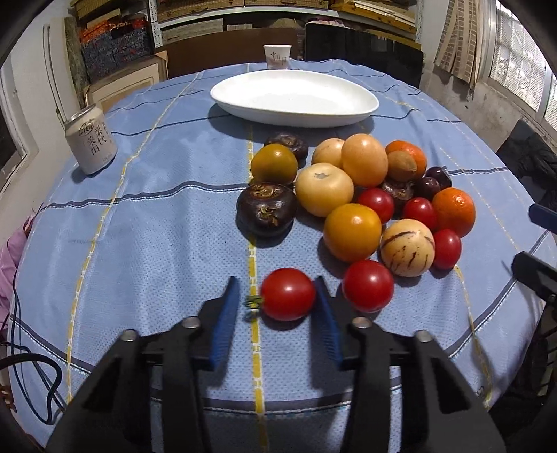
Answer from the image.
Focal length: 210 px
<question>Depth comparison between pixel (108, 231) and pixel (121, 310): which is farther?
(A) pixel (108, 231)
(B) pixel (121, 310)</question>
<answer>A</answer>
<question>what's the real distance the tomato near (288, 294) to pixel (150, 92)
(A) 24.8 inches
(B) 14.8 inches</question>
<answer>A</answer>
<question>Which of the tomato near (288, 294) and pixel (150, 92) is at the greater distance from the camera?
(A) pixel (150, 92)
(B) the tomato near (288, 294)</question>
<answer>A</answer>
<question>How far away does pixel (255, 150) sit from the point where this was shot?
(A) 8.5 inches
(B) 18.1 inches
(C) 38.1 inches</question>
<answer>A</answer>
<question>What's the depth of pixel (332, 240) in this frame?
(A) 15.1 inches
(B) 7.0 inches
(C) 4.8 inches
(D) 10.3 inches</question>
<answer>C</answer>
<question>Estimate the camera's range to pixel (119, 221).
(A) 10.1 inches
(B) 16.1 inches
(C) 6.3 inches
(D) 25.8 inches</question>
<answer>C</answer>
<question>Estimate the distance between the camera and pixel (220, 407).
(A) 6.1 inches
(B) 1.7 inches
(C) 3.2 inches</question>
<answer>C</answer>
